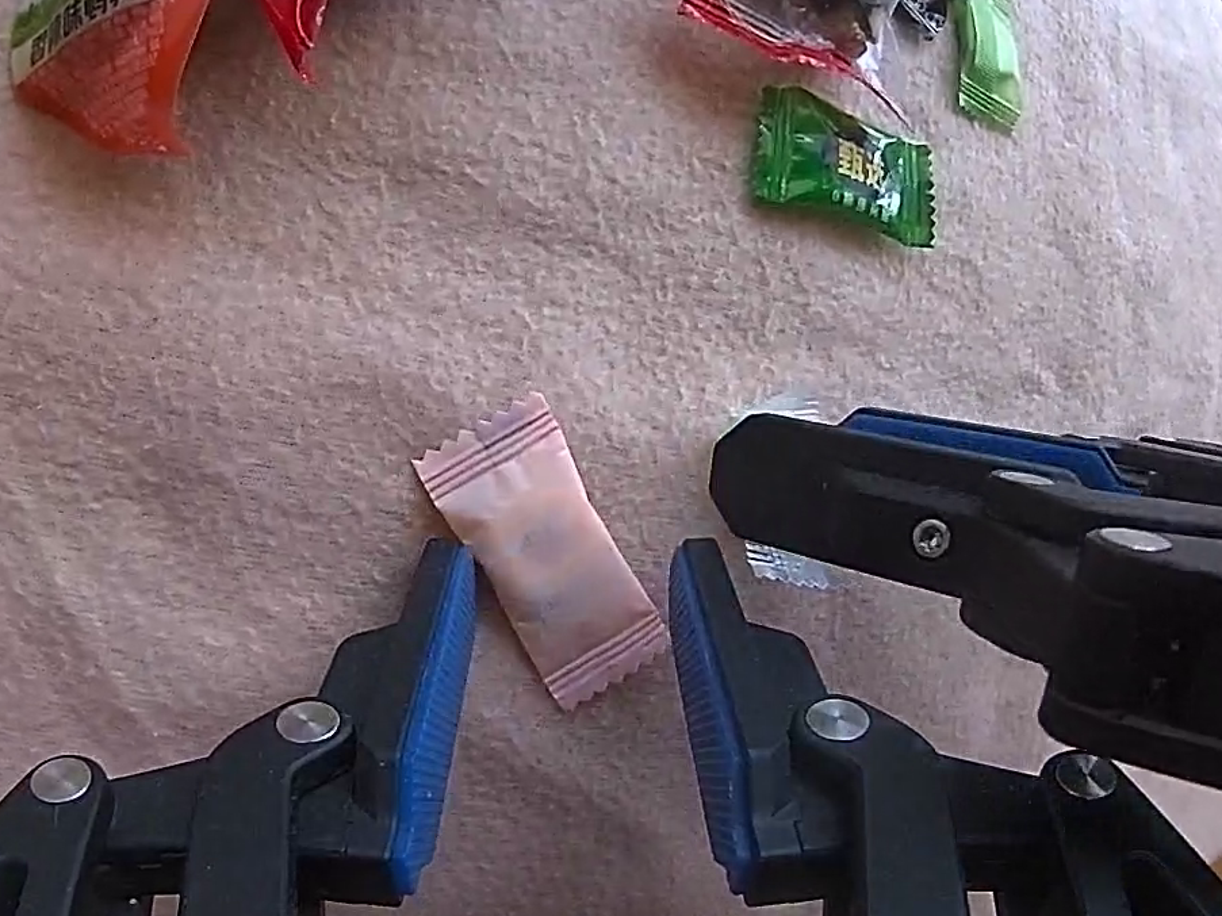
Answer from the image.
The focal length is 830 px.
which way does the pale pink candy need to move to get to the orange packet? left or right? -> left
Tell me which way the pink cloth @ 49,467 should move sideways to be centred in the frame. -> right
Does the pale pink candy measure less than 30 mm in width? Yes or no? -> yes
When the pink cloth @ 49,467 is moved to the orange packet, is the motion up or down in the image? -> up
